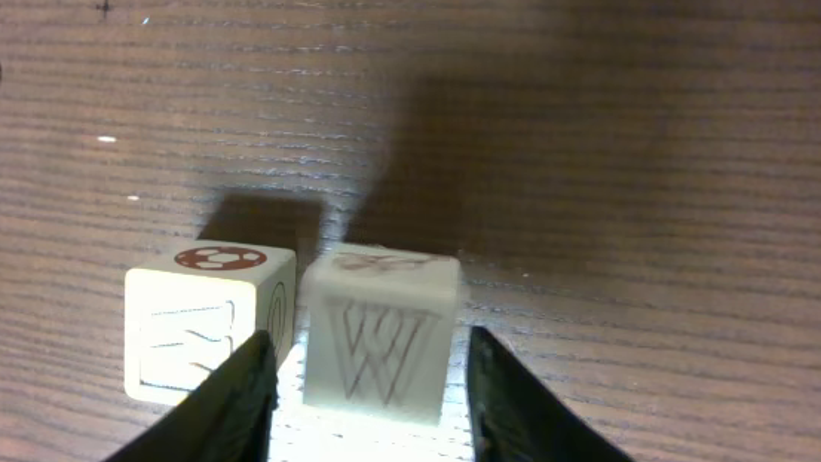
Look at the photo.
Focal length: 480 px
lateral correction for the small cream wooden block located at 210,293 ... left 3.1 cm
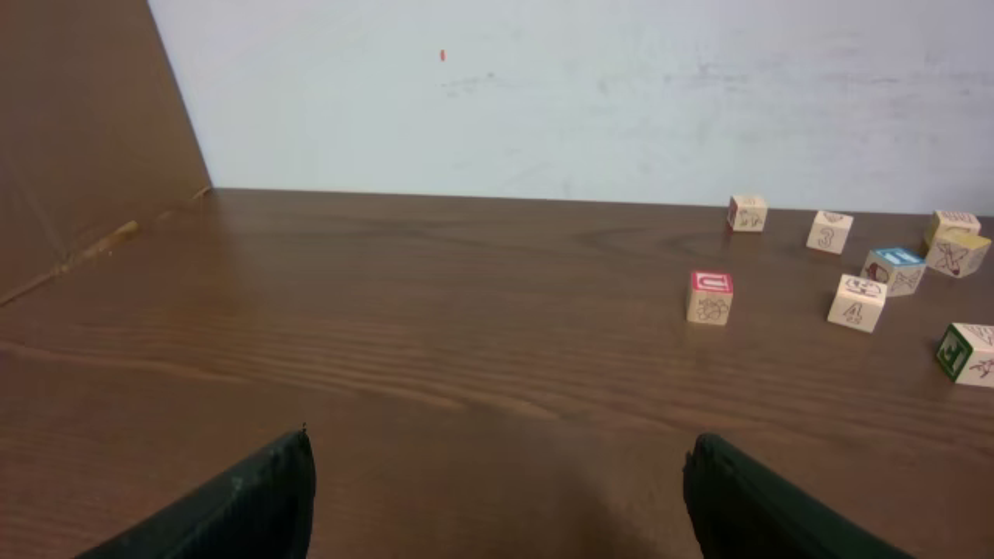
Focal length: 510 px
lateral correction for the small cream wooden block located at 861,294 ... right 26.7 cm
